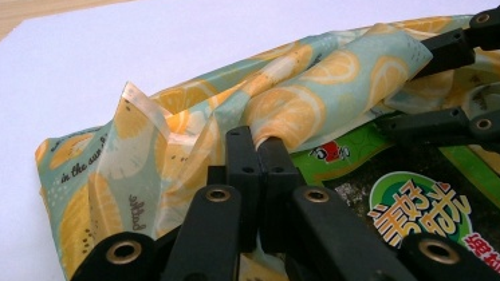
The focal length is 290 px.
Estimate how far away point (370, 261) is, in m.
0.054
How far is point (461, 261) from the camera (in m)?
0.056
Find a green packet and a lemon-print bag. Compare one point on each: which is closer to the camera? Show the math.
Green packet: pixel (422, 188), depth ≈ 15.9 cm
Lemon-print bag: pixel (306, 92), depth ≈ 10.8 cm
Compare the depths: 10.8 < 15.9
Closer: lemon-print bag
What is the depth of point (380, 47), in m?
0.125
